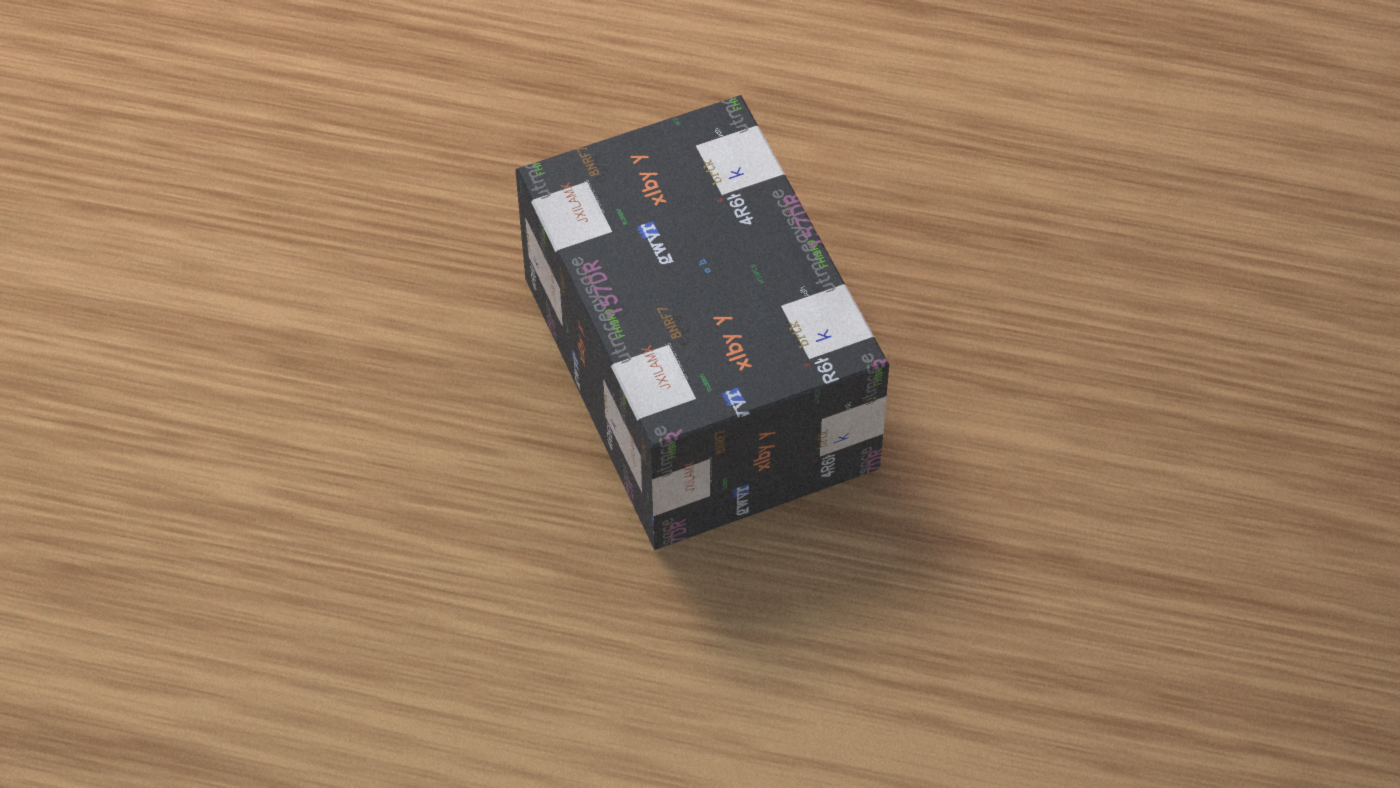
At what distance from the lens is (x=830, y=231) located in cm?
101.0

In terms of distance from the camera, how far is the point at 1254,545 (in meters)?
0.940

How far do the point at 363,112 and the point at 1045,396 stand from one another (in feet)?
0.865

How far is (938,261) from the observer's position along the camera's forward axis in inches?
39.47

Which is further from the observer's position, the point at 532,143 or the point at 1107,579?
the point at 532,143

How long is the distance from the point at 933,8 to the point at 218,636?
1.151 feet

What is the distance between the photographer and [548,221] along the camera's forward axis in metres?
0.935

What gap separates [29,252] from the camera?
1006 mm

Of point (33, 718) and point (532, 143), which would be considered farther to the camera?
point (532, 143)

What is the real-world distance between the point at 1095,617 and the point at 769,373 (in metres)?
0.131

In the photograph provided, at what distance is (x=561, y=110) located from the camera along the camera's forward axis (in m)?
1.040

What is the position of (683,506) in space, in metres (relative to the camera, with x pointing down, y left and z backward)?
(0.035, 0.005, -0.924)

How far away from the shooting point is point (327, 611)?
0.928 meters

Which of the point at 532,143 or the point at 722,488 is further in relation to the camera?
the point at 532,143

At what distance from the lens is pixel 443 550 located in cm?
94.0

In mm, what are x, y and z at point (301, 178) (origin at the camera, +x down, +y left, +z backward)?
(-75, 139, -1023)

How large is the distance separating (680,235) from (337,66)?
0.185 meters
